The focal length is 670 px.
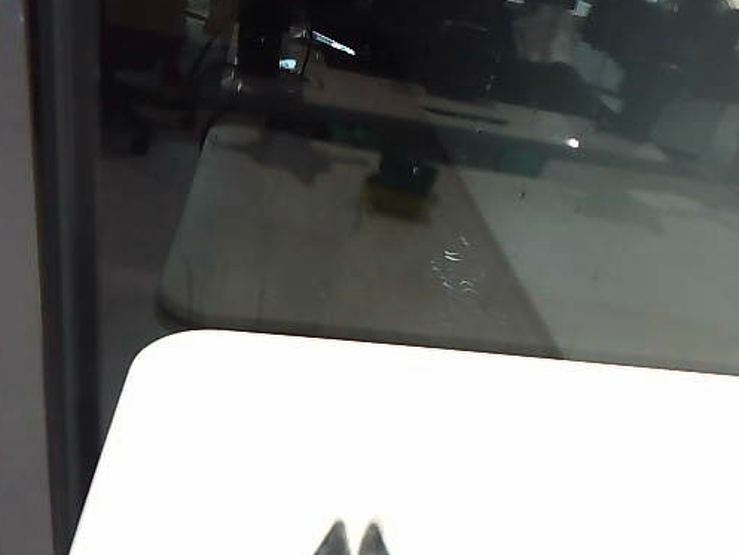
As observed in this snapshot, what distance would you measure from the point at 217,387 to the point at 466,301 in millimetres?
185

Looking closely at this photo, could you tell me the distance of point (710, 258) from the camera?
49.4 centimetres

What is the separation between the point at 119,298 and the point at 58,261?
68mm

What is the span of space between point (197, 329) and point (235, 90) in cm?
17.2

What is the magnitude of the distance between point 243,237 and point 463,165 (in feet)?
0.496

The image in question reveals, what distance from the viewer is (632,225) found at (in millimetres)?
472

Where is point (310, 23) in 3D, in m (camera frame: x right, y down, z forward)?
(-0.033, -0.143, 0.383)

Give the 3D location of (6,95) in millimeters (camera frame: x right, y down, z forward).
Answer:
(-171, -86, 336)

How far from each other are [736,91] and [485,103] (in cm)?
16.7

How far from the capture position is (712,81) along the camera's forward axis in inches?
16.51

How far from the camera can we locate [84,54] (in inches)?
14.29

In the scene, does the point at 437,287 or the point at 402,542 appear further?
the point at 437,287

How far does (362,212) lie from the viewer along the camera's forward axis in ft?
1.463

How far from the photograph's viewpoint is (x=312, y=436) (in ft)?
1.298

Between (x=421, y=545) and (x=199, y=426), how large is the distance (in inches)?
5.53

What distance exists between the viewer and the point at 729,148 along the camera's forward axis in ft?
1.465

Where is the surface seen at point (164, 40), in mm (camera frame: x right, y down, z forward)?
(-112, -130, 383)

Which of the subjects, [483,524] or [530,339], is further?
[530,339]

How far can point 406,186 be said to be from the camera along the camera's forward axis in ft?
1.442

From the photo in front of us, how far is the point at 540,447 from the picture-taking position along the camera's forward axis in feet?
1.383

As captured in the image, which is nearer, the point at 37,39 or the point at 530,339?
the point at 37,39
